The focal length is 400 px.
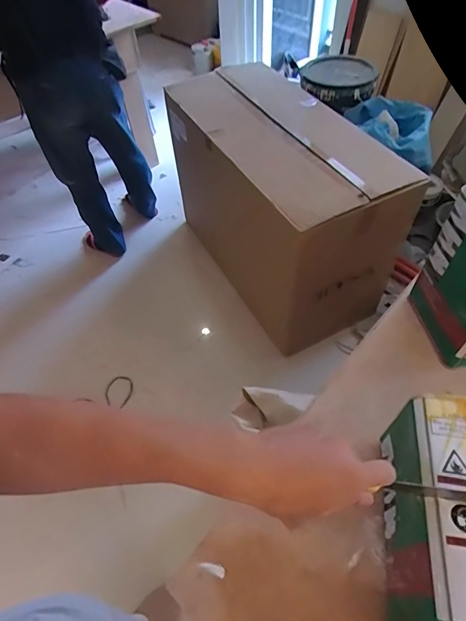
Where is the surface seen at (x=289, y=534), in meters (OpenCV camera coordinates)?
(0.070, 0.278, 0.491)

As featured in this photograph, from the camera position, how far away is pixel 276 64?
7.931 ft

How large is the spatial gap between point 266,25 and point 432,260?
224.4cm

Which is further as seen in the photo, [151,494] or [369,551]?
[151,494]

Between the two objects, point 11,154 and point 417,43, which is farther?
point 11,154

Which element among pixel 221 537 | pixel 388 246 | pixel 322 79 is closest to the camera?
pixel 221 537

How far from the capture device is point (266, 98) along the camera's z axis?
58.08 inches

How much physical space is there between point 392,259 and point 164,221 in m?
1.120

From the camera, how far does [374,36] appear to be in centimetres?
169.8

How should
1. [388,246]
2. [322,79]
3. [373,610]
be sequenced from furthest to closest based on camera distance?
1. [322,79]
2. [388,246]
3. [373,610]

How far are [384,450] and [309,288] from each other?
0.761m

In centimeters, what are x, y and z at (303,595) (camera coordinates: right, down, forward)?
(8.0, 32.6, 45.2)

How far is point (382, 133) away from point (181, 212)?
3.263 feet

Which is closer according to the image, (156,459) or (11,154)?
(156,459)

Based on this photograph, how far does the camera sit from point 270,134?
1.212 metres

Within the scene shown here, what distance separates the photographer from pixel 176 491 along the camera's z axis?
1.236m

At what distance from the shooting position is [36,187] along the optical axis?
2047 millimetres

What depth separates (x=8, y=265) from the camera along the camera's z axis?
5.850 feet

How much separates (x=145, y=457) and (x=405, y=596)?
310 mm

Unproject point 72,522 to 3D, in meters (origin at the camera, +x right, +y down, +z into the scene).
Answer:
(-0.469, 0.622, 1.162)

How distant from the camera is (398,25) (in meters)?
1.632

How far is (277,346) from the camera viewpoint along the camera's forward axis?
1502 mm

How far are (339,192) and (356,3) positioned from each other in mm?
1212
